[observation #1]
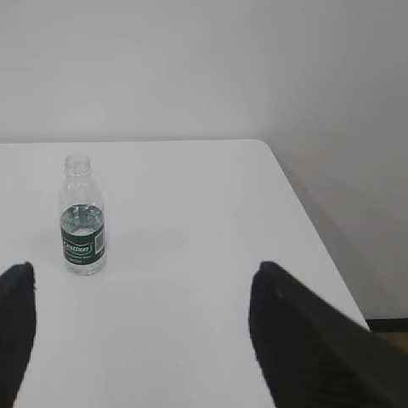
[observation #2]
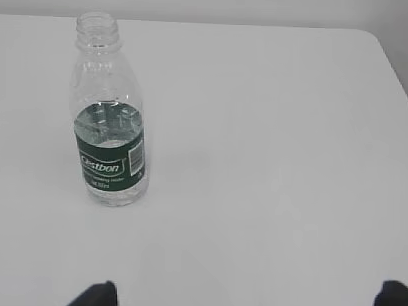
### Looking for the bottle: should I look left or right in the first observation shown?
left

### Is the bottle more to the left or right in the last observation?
left

